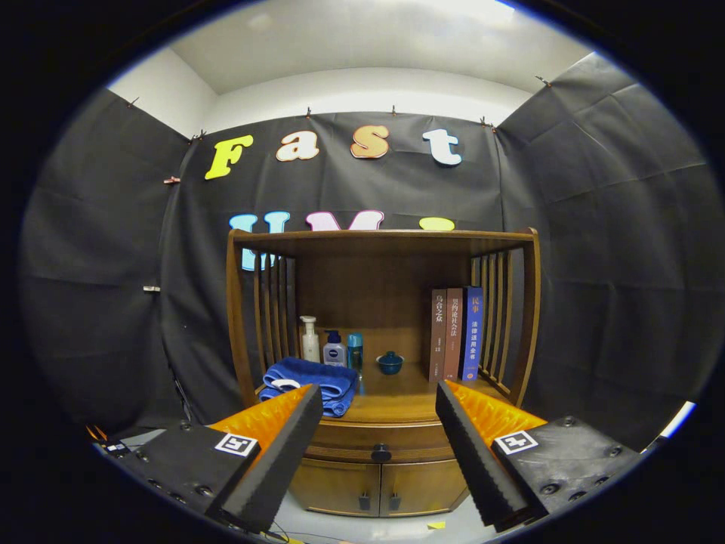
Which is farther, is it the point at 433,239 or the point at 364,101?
the point at 364,101

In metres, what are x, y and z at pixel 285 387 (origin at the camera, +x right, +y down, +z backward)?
(-0.155, 0.253, -0.416)

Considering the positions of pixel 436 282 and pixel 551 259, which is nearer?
pixel 436 282

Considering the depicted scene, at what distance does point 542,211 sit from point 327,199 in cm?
111.1

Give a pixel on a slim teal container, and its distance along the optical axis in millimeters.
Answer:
[354,351], 591 millimeters

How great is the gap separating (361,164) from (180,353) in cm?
161.1

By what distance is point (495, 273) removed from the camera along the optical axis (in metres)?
0.561

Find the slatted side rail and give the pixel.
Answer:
(502, 326)

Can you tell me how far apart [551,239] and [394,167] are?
0.931 metres

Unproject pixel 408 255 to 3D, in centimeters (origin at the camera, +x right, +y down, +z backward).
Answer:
(13.5, -5.7, -71.1)

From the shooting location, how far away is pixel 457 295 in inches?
21.87

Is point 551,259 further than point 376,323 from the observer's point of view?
Yes

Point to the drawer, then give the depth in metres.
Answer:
[379,436], 0.352 metres

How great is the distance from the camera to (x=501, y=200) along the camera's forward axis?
121.5 cm

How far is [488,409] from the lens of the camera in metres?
0.089

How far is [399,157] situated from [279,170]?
69.8cm

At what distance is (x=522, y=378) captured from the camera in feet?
1.135

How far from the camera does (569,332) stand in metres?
0.701

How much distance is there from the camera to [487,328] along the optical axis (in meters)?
0.558

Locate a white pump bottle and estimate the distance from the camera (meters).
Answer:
[309,340], 0.610 meters

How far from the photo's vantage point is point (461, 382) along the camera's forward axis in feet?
1.697
